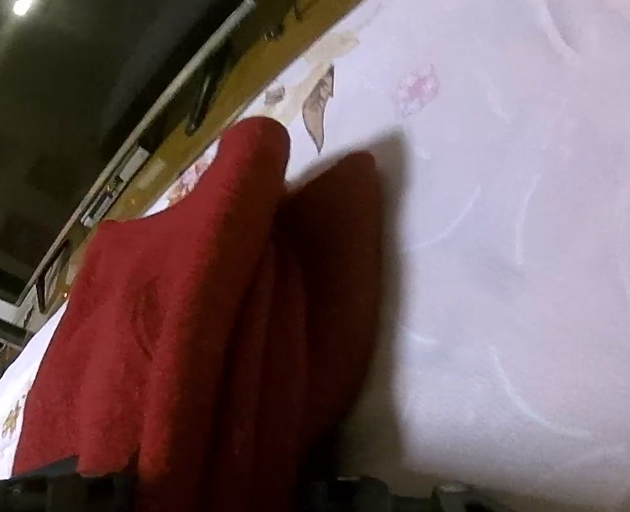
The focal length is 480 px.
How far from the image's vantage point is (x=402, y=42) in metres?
0.24

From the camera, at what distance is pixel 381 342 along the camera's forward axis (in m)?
0.15

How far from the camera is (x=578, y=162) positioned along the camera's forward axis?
0.422 feet

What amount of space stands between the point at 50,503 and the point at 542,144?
0.528ft

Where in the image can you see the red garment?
[168,343]

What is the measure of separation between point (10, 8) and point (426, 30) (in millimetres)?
761

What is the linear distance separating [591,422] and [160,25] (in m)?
0.81

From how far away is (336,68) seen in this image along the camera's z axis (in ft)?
0.91

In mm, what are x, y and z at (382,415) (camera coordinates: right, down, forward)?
(21, 45, 136)

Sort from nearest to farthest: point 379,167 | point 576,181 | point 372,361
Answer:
point 576,181, point 372,361, point 379,167

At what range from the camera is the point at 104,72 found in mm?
775

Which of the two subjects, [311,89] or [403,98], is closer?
[403,98]

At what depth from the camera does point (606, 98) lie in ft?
0.42

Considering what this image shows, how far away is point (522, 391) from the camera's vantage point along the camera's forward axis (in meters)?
0.11

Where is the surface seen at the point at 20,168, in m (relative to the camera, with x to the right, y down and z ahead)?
(-0.624, -0.218, 0.923)

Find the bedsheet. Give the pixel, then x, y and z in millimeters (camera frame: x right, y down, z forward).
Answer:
(561, 238), at (68, -7, 123)

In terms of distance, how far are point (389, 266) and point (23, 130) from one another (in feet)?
3.11

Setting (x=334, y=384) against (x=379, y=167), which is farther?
(x=379, y=167)

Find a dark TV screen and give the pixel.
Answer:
(18, 81)

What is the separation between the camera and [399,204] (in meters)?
0.18
